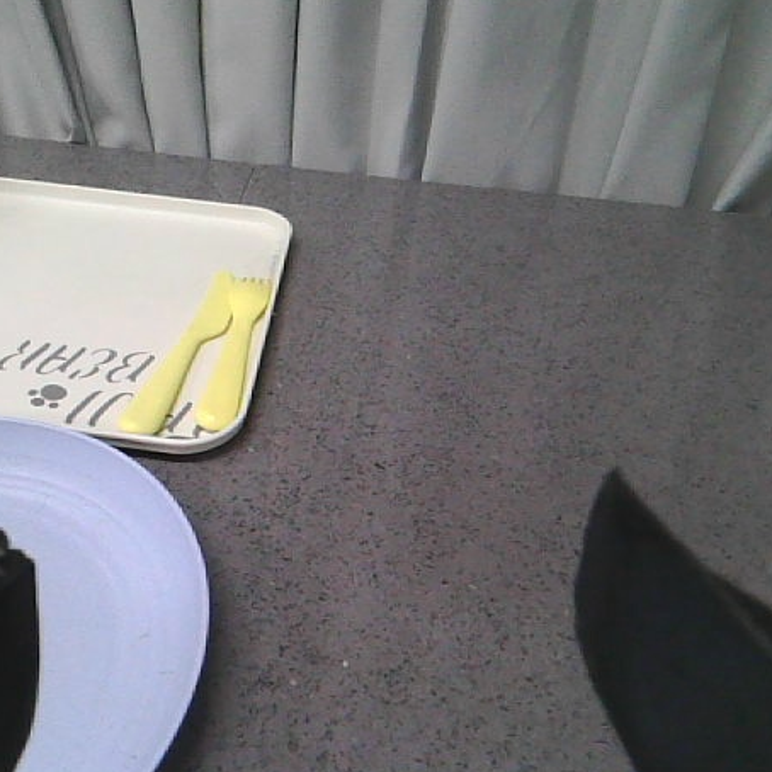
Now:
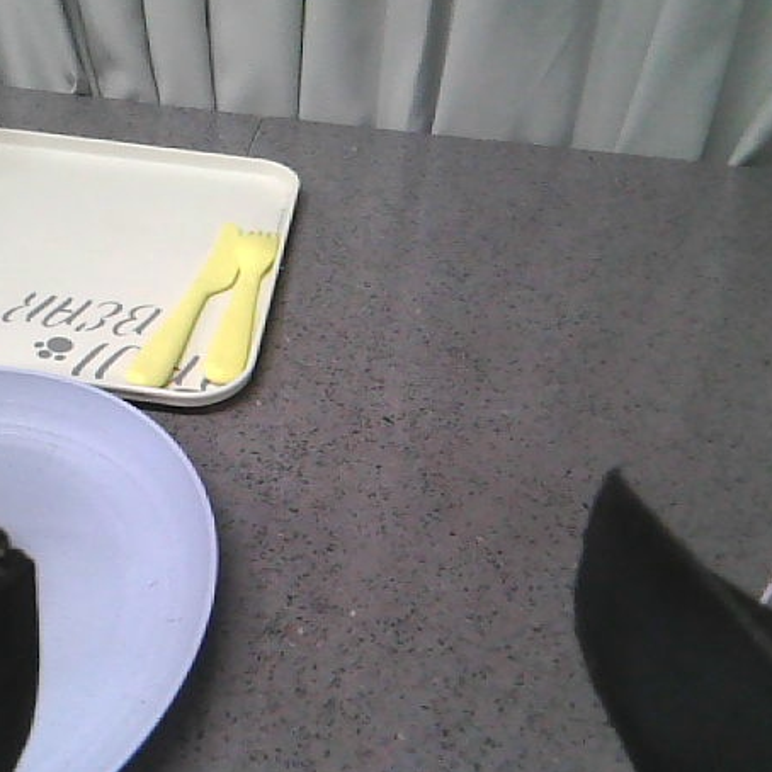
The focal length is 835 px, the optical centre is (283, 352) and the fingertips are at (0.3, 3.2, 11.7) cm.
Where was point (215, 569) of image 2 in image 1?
[206, 619]
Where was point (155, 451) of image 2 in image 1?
[146, 499]
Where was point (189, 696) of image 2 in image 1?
[180, 751]
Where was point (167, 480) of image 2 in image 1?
[158, 528]
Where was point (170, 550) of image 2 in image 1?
[162, 600]
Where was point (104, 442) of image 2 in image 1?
[95, 491]
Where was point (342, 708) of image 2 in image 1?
[335, 761]
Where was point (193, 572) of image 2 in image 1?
[184, 622]
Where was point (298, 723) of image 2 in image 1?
out of view
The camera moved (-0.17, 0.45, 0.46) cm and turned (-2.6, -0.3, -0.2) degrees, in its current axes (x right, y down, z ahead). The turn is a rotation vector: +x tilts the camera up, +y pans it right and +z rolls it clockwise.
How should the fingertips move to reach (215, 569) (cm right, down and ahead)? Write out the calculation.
Match in image 1: (206, 619)
Lens distortion: small
Corrected for the turn = (206, 619) rotated by (2.6, 0.3, 0.2) degrees = (211, 577)
Shift in y = 577 − 569 = 8 px, too small to triangulate
Depth by eye ≈ 30.6 cm
Right of the camera = (x − centre x) × depth / focal length = (215 − 283) × 30.6 / 835 = -2.5 cm
Down from the camera = (y − centre y) × depth / focal length = (569 − 352) × 30.6 / 835 = 8.0 cm
From the fingertips = (right, down, depth) − fingertips = (-2.5, 8.0, 30.6) − (0.3, 3.2, 11.7) = (-2.8, 4.8, 18.9) cm
Would closing now pinch that exact spot? no
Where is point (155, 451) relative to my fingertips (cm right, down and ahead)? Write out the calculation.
Match in image 1: (146, 499)
Lens distortion: small, but the shift is too small to rely on once the turn is undone
Depth by eye ≈ 35.9 cm
Right of the camera = (x − centre x) × depth / focal length = (155 − 283) × 35.9 / 835 = -5.5 cm
Down from the camera = (y − centre y) × depth / focal length = (451 − 352) × 35.9 / 835 = 4.3 cm
From the fingertips = (right, down, depth) − fingertips = (-5.5, 4.3, 35.9) − (0.3, 3.2, 11.7) = (-5.8, 1.1, 24.2) cm
Would closing now pinch that exact spot? no
